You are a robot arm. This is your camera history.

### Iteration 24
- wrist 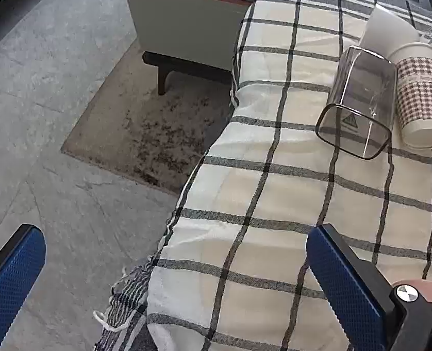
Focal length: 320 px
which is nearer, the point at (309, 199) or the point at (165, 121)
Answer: The point at (309, 199) is nearer the lens.
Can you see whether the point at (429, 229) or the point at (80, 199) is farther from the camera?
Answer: It would be the point at (80, 199).

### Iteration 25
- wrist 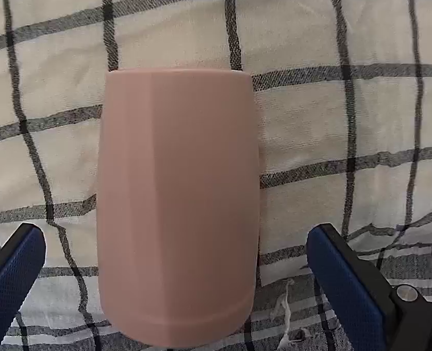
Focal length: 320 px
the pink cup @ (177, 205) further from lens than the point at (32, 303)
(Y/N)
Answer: N.
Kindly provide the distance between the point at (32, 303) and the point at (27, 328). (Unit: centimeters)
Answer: About 2.4 centimetres, straight-line.
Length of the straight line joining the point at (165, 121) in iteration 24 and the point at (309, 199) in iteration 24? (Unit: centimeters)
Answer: Roughly 68.1 centimetres.
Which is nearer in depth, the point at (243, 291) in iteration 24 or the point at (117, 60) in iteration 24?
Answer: I'd say the point at (243, 291) in iteration 24.
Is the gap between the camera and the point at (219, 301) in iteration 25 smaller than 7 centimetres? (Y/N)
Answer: N.
